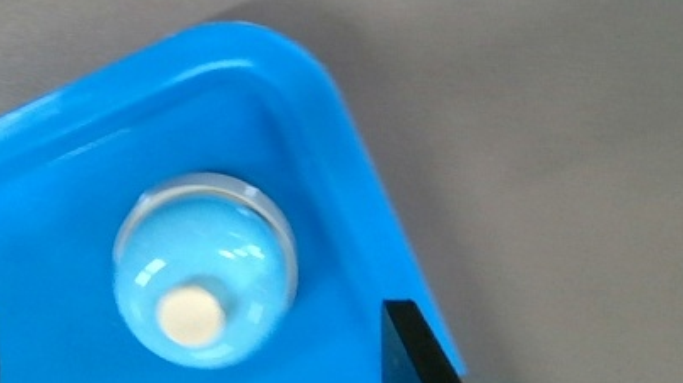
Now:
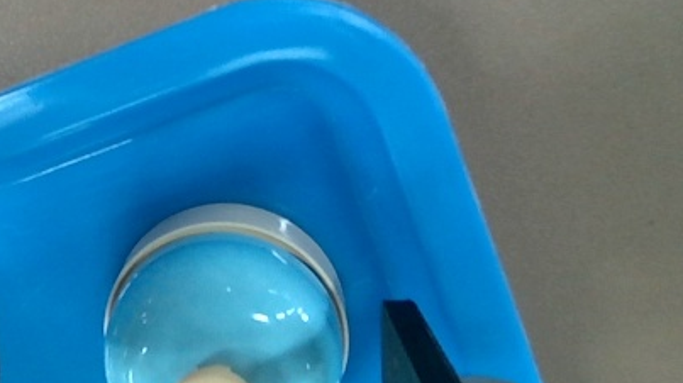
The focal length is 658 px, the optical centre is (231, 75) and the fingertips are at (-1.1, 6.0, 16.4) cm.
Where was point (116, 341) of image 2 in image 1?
[122, 274]
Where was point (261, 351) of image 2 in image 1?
[225, 275]
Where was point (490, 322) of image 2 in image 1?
[392, 263]
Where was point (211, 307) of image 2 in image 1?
[188, 245]
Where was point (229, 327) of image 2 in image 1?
[201, 259]
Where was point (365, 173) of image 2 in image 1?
[299, 146]
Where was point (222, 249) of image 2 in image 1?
[195, 205]
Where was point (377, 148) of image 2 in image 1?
[297, 129]
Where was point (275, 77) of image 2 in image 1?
[224, 78]
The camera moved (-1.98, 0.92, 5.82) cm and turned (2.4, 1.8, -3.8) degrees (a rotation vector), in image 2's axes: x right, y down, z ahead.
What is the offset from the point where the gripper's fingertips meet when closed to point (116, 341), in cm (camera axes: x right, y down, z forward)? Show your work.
In image 1: (122, 274)
Lens distortion: small
With the camera's turn undone = (122, 274) rotated by (-2.4, -1.8, 3.8) degrees = (85, 297)
Disparity in y = 297 - 341 = -44 px
Pixels from centre = 297 - 75 = 222 px
Depth = (focal length * move down - pixels from centre * move ahead) / disparity = (658 * 0.92 - 222 * 5.82) / (-44) = (605.36 - 1292.04) / (-44) = -686.68 / (-44) = 15.6 cm
Right of the camera = (x - centre x) * depth / focal length = (116 - 231) * 15.6 / 658 = -2.7 cm
Down from the camera = (y - centre y) * depth / focal length = (341 - 75) * 15.6 / 658 = 6.3 cm
Offset = (right, down, depth) - fingertips = (-2.7, 6.3, 15.6) - (-1.1, 6.0, 16.4) = (-1.6, 0.3, -0.8) cm
Is that point where the fingertips would close? yes
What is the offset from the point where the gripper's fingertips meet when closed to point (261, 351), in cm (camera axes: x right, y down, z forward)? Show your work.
In image 1: (225, 275)
Lens distortion: small
With the camera's turn undone = (225, 275) rotated by (-2.4, -1.8, 3.8) degrees = (190, 304)
Disparity in x = 190 - 261 = -71 px
Pixels from centre = 190 - 231 = -41 px
Depth = (focal length * move right - pixels from centre * move ahead) / disparity = (658 * (-1.98) - (-41) * 5.82) / (-71) = (-1302.84 - (-238.62)) / (-71) = -1064.22 / (-71) = 15.0 cm
Right of the camera = (x - centre x) * depth / focal length = (261 - 231) * 15.0 / 658 = 0.7 cm
Down from the camera = (y - centre y) * depth / focal length = (351 - 75) * 15.0 / 658 = 6.3 cm
Offset = (right, down, depth) - fingertips = (0.7, 6.3, 15.0) - (-1.1, 6.0, 16.4) = (1.8, 0.3, -1.4) cm
Is that point where the fingertips would close? yes
